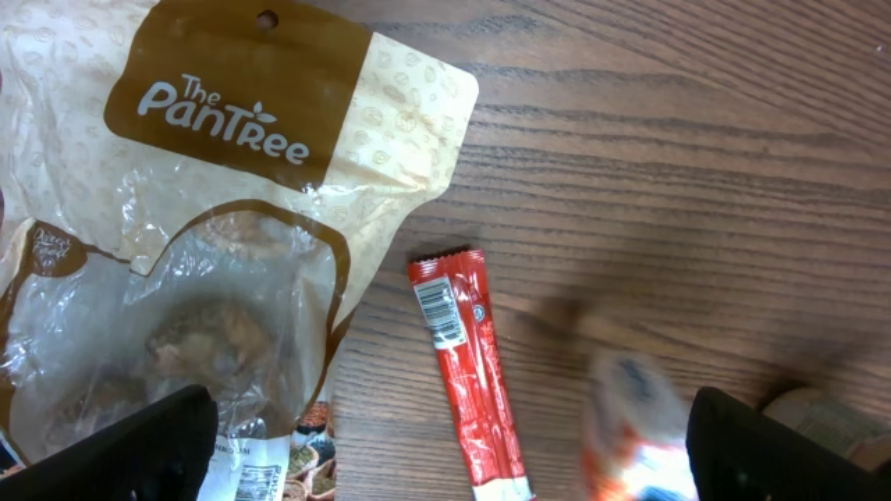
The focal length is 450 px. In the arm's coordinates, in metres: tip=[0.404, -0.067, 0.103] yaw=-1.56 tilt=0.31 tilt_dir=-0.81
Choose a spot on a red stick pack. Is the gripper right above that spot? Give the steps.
Red stick pack: at (450, 283)
Going straight down, the gripper lands at: (387, 269)
Error right in the image ≈ 0.026 m
Error up in the image ≈ -0.005 m
Image right, in the arm's axes = (cos(yaw), sin(yaw)) = (cos(-1.56), sin(-1.56)) = (0.011, -1.000)
Image up, in the arm's axes = (-sin(yaw), cos(yaw)) = (1.000, 0.011)
Move = error right × image right + error up × image up = 0.026 × (0.011, -1.000) + (-0.005) × (1.000, 0.011) = (-0.005, -0.026) m
Target = tip + move = (0.404, -0.067) + (-0.005, -0.026) = (0.399, -0.093) m
Length of the move = √((-0.005)² + (-0.026)²) = 0.026 m
Lined up (within 0.02 m)? 0.026 ≥ 0.02, so no
